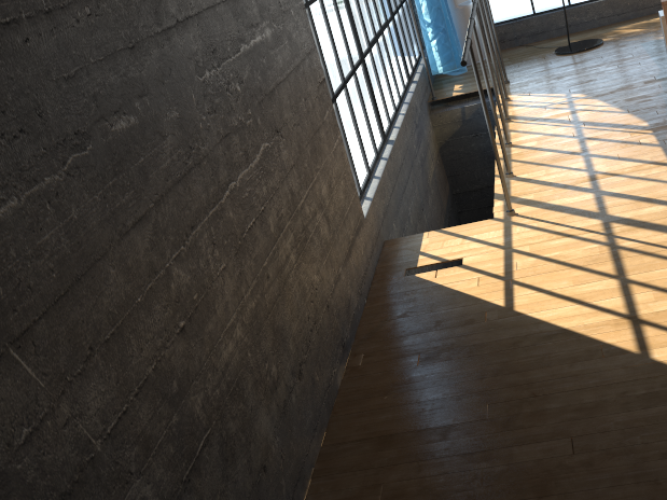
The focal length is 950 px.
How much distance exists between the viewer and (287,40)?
347 centimetres

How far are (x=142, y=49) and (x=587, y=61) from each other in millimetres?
5125

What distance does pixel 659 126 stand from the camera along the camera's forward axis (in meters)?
4.88

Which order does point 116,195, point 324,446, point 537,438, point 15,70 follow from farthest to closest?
point 324,446
point 537,438
point 116,195
point 15,70

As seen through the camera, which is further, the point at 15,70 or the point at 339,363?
the point at 339,363

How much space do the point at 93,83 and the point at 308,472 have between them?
1367mm

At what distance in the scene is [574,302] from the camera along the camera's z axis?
3.35m

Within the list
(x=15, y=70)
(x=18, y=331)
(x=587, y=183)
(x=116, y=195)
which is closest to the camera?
(x=18, y=331)

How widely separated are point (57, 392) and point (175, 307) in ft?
1.71

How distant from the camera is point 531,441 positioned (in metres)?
2.67

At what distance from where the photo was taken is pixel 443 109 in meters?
6.92

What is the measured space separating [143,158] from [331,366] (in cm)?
132

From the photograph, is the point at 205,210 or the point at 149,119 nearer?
the point at 149,119

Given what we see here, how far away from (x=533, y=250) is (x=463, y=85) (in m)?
3.48

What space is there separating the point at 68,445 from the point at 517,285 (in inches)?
89.1

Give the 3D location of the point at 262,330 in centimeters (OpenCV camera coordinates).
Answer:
(-19, 22, 266)

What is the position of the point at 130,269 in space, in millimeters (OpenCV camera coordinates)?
(-412, 38, 1977)

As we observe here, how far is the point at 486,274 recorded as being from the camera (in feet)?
12.4

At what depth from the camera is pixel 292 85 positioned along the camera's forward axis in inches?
135

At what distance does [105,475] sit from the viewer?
176 centimetres

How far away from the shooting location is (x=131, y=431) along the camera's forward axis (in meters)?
1.87

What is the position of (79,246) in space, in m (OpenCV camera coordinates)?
(-0.47, -0.01, 1.79)

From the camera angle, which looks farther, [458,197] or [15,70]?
[458,197]
